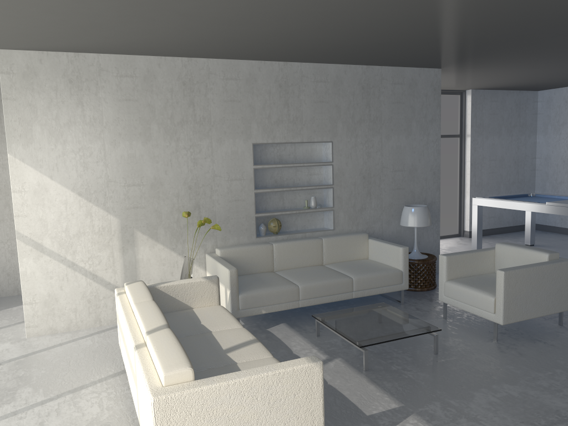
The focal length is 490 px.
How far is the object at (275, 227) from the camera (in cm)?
533.9
